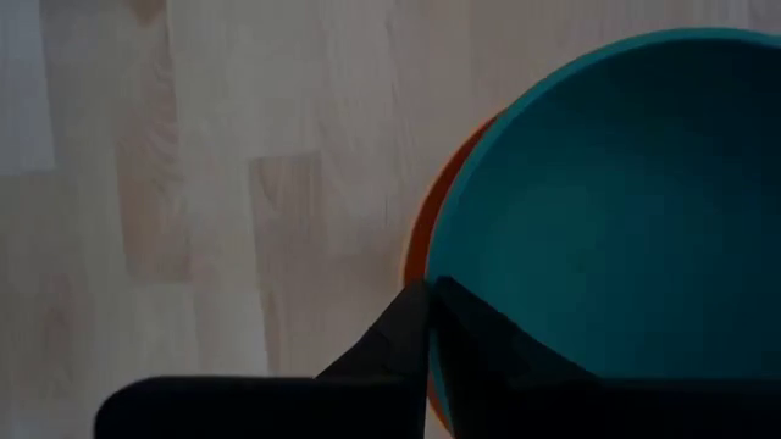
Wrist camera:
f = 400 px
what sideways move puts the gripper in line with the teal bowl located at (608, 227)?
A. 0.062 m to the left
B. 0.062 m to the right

B

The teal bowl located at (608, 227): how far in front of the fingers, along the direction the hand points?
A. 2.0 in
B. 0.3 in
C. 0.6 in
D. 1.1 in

D

